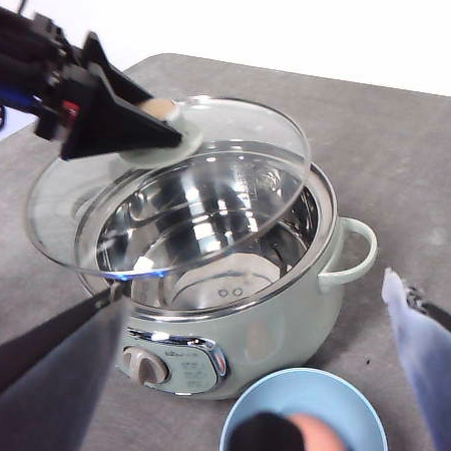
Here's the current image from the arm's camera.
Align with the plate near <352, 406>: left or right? right
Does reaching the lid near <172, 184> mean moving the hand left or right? left
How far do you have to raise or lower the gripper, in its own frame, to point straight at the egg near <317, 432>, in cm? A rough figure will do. down: 23 centimeters
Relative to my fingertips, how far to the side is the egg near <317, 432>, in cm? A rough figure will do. right: 5 centimeters
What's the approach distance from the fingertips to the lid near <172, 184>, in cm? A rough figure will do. approx. 34 centimeters
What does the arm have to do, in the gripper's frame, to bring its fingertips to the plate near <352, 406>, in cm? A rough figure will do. right: 7 centimeters, down: 20 centimeters and forward: 16 centimeters
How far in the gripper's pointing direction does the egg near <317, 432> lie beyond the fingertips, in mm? approx. 165 millimeters
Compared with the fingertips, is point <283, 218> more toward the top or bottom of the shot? top
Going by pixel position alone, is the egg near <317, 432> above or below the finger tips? below
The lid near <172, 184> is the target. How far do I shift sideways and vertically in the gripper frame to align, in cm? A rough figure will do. left: 9 centimeters and down: 8 centimeters
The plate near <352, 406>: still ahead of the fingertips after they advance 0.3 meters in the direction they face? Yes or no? no
